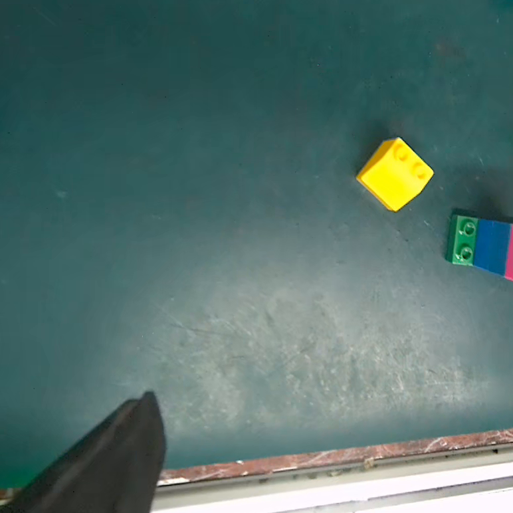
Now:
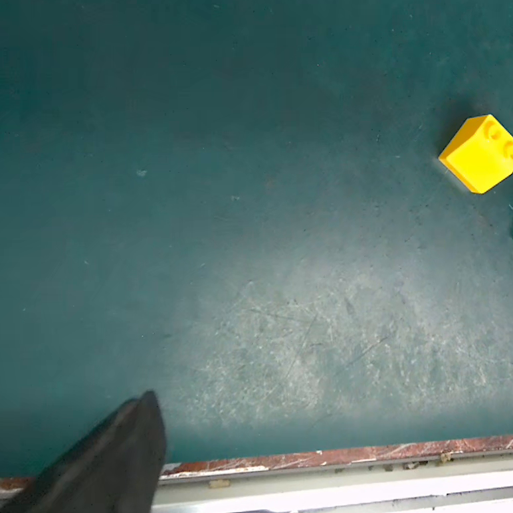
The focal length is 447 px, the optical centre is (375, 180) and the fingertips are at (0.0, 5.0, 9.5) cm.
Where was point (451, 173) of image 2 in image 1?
[368, 192]
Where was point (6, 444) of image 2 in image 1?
out of view
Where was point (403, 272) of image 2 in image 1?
[322, 285]
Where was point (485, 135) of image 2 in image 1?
[394, 157]
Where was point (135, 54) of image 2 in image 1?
[57, 81]
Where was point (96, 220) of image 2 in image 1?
[15, 241]
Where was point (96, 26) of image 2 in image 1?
[17, 54]
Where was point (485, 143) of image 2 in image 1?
[394, 164]
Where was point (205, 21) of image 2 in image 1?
[128, 50]
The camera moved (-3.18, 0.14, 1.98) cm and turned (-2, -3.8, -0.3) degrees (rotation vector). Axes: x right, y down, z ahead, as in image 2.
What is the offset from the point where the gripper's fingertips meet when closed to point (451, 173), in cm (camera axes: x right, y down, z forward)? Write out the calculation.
Match in image 1: (368, 192)
Lens distortion: small
Without the rotation = (368, 192) rotated by (2, 3.8, 0.3) degrees = (398, 176)
Disparity in x = 398 - 451 = -53 px
Pixels from centre = 398 - 375 = 23 px
Depth = (focal length * move right - pixels from centre * move ahead) / disparity = (447 * (-3.18) - 23 * 1.98) / (-53) = (-1421.46 - 45.54) / (-53) = -1467 / (-53) = 27.7 cm
Right of the camera = (x - centre x) * depth / focal length = (451 - 375) * 27.7 / 447 = 4.7 cm
Down from the camera = (y - centre y) * depth / focal length = (173 - 180) * 27.7 / 447 = -0.4 cm
From the fingertips = (right, down, depth) - fingertips = (4.7, -0.4, 27.7) - (0.0, 5.0, 9.5) = (4.7, -5.4, 18.2) cm
Is that point where the fingertips would close? no
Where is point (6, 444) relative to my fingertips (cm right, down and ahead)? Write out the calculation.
Match in image 1: out of view, so can't triangulate
Depth by eye ≈ 22.5 cm
Right of the camera ≈ -18.7 cm
Down from the camera ≈ 12.5 cm
From the fingertips = (right, down, depth) - fingertips = (-18.7, 12.5, 22.5) - (0.0, 5.0, 9.5) = (-18.7, 7.5, 13.0) cm
Is that point where the fingertips would close? no
